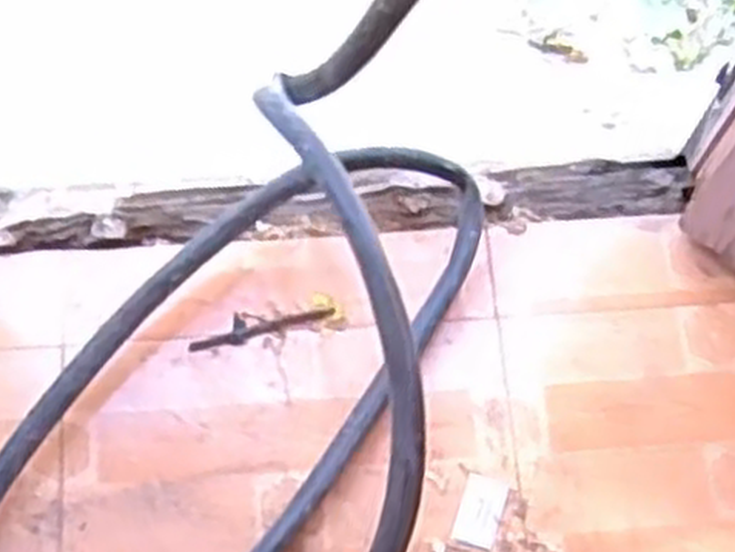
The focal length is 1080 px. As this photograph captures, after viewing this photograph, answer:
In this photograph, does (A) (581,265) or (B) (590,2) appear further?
(B) (590,2)

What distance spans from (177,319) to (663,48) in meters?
0.98

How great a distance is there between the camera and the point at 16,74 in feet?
6.18

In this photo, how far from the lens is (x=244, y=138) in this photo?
1.86 metres

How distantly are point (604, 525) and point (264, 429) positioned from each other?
0.46 m

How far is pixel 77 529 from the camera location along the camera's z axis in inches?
53.34

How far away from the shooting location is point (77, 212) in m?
1.50

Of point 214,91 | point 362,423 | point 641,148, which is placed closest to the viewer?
point 362,423

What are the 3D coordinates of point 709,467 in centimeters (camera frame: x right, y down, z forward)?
(44.2, 24.8, 139.8)

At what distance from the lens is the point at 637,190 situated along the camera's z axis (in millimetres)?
1550

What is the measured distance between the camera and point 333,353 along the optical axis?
144.9cm

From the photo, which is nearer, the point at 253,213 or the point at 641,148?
the point at 253,213

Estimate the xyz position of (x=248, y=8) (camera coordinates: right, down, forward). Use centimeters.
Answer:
(-21.4, -48.2, 196.6)

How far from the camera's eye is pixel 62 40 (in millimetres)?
1926

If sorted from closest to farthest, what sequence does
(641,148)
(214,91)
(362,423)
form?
(362,423), (641,148), (214,91)

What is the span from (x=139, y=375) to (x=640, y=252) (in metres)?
0.72

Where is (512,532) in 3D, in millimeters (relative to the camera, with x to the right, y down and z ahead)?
(185, 327, 1372)

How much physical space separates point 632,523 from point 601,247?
1.268 ft

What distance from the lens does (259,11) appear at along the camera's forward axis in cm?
196.2

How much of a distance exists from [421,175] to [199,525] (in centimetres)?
57.1

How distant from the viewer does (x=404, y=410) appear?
1.10 metres

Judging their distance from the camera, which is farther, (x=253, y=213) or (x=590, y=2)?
(x=590, y=2)

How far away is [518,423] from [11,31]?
115.6cm
